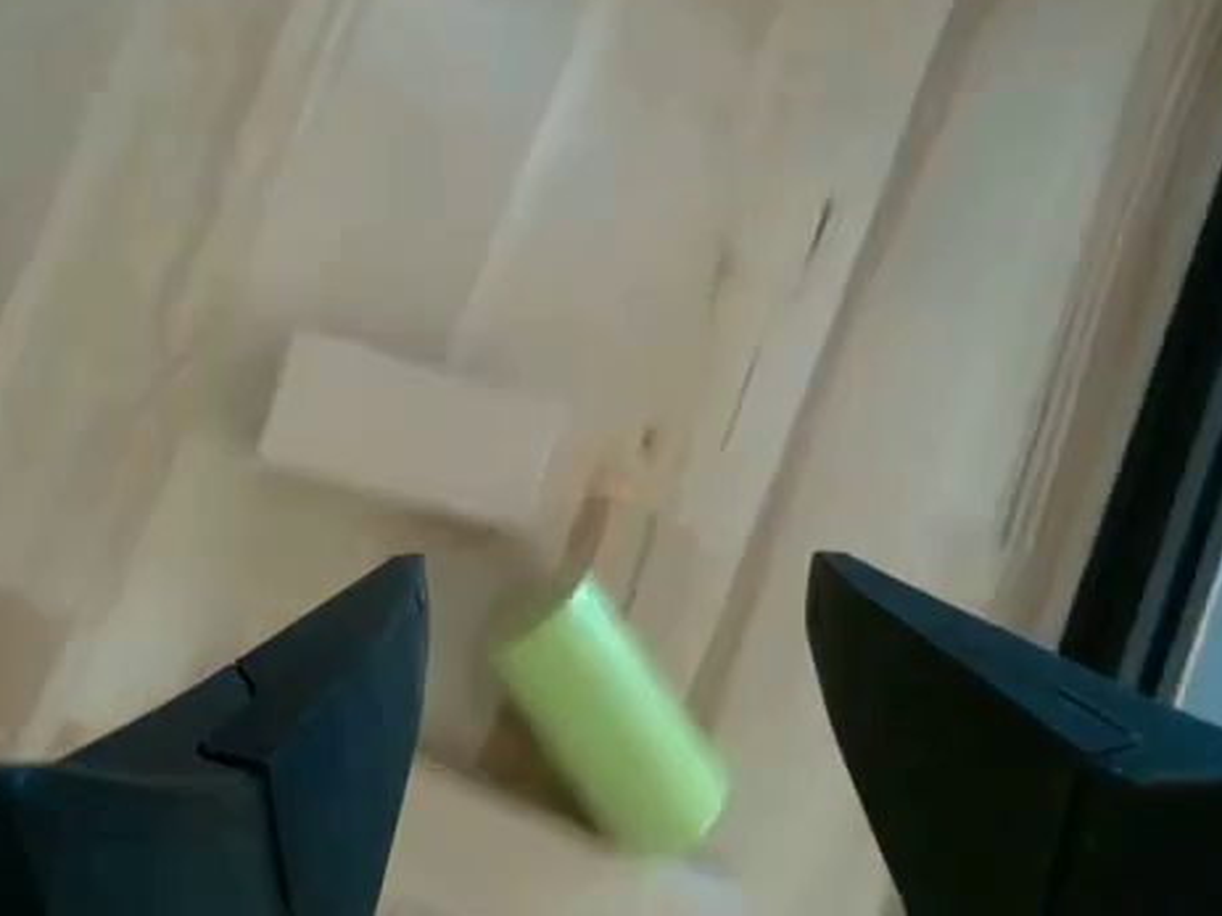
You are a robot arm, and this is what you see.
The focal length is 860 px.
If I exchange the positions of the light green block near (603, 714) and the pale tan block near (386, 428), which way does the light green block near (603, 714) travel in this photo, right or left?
Left.
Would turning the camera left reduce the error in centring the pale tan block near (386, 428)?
Yes.
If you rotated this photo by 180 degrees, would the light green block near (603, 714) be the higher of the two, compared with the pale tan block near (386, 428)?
Yes.
